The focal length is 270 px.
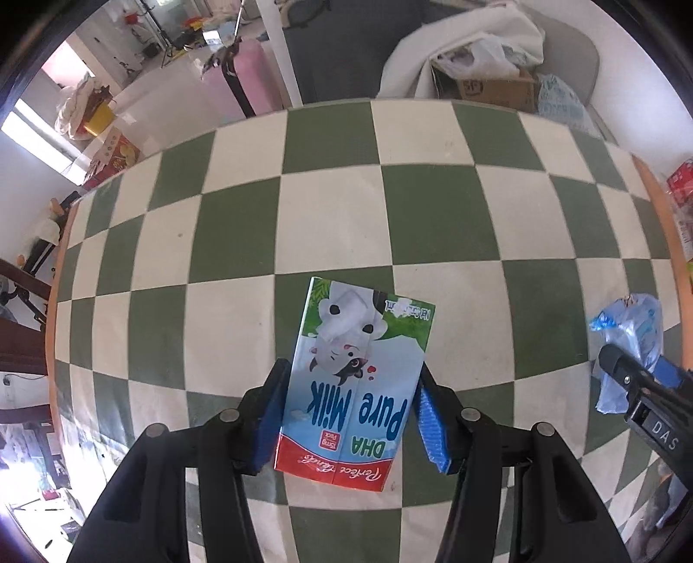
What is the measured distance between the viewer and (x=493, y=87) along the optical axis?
497 mm

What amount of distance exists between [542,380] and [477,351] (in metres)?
0.057

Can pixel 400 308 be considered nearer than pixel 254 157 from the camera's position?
Yes

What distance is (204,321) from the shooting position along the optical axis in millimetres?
167

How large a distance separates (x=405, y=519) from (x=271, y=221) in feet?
0.745

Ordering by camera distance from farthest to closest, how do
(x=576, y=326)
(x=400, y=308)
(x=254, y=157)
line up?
(x=254, y=157)
(x=576, y=326)
(x=400, y=308)

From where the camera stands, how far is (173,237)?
0.185 meters

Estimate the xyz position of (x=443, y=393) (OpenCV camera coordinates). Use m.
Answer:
(0.035, 0.037, 0.089)

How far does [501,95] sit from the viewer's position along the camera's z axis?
0.512m

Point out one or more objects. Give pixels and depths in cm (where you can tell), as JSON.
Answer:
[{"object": "green-and-cream checkered tabletop", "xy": [329, 217], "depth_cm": 17.4}, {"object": "pink suitcase", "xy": [234, 87]}, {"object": "milk carton", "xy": [355, 381], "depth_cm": 9.7}, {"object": "wrapper", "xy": [633, 329]}]

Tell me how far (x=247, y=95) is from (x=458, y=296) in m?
1.226

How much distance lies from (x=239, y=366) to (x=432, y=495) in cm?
15.3

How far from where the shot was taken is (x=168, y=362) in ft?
0.535

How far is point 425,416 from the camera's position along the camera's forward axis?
8.9 centimetres

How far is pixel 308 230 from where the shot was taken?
0.173 metres

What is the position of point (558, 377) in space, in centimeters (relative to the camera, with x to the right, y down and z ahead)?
(14.5, 5.8, 13.6)

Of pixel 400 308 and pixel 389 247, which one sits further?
pixel 389 247

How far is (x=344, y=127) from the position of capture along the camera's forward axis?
0.627ft
